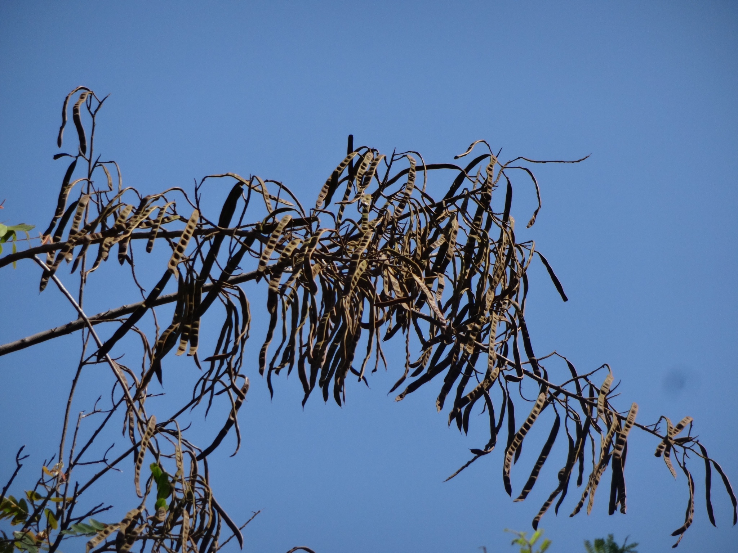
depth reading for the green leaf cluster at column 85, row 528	1.96 metres
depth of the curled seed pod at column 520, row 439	1.86 metres
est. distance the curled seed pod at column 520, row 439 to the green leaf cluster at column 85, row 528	0.83 metres
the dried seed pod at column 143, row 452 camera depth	1.69 metres
